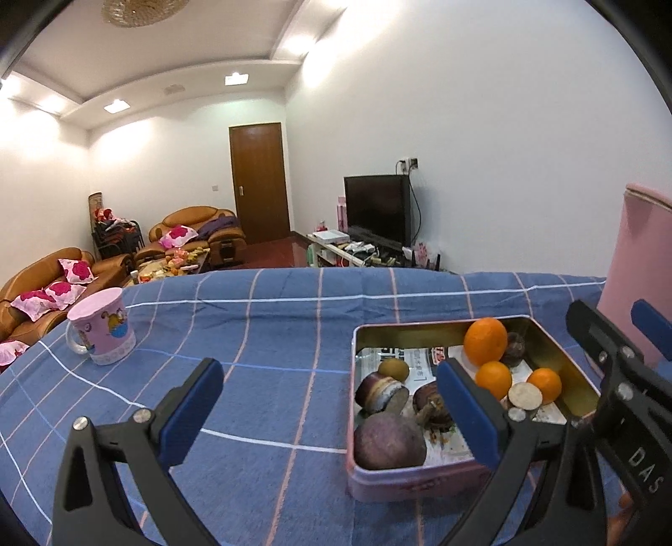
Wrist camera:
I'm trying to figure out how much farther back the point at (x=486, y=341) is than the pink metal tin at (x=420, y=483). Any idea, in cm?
Depth-wise, the point at (x=486, y=341) exceeds the pink metal tin at (x=420, y=483) by 9.5 cm.

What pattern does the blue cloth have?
It has a plaid pattern of thin white and brownish lines.

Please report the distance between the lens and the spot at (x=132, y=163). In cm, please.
The spot at (x=132, y=163) appears at a camera distance of 292.7 cm.

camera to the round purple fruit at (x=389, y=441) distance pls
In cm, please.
The estimated depth of the round purple fruit at (x=389, y=441) from the camera is 12.1 cm.

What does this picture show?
A gripper reaches over a cloth-covered surface holding a mug and a tin of fruit and vegetables, with a living room in the background.

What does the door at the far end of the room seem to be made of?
It seems to be made of wood.

